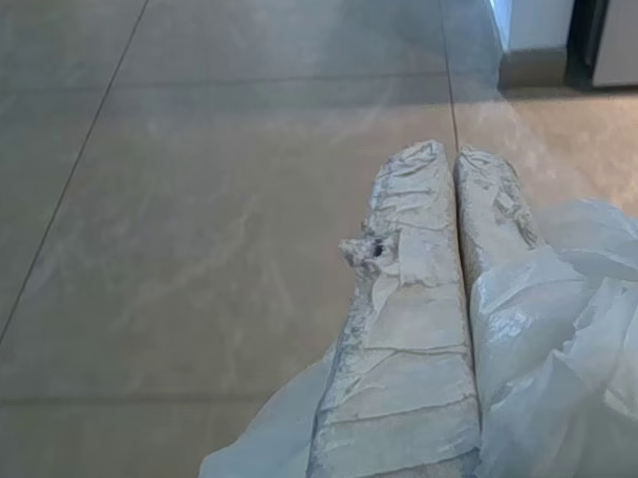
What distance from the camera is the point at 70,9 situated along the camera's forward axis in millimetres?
1480

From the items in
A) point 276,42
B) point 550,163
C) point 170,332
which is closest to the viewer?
point 170,332

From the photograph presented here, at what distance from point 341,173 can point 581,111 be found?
0.42 meters

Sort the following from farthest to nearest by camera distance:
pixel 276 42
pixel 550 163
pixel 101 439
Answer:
1. pixel 276 42
2. pixel 550 163
3. pixel 101 439

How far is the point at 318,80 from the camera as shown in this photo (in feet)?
4.05

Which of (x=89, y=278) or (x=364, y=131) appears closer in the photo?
(x=89, y=278)

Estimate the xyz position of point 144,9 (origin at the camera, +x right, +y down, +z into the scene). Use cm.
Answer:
(-36.8, -48.5, 145.3)

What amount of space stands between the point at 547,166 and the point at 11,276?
80.6 centimetres

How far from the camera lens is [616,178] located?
1.00 meters

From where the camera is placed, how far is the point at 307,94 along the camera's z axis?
1209mm

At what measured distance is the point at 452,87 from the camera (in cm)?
118.2

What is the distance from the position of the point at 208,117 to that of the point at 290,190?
0.786 ft

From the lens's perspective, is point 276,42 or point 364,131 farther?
point 276,42

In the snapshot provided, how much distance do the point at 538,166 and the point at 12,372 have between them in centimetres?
79.0

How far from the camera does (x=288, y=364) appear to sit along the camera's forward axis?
862mm

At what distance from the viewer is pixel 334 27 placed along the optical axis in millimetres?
1339

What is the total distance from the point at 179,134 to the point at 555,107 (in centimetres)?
64.2

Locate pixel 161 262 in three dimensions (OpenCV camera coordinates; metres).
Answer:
(-0.222, 0.032, 0.991)

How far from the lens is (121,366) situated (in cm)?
88.9

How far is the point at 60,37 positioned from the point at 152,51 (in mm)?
217

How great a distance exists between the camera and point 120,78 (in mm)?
1298

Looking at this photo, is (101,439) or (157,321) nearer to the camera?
(101,439)

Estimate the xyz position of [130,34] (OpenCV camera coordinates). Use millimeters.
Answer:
(-379, -415, 1395)
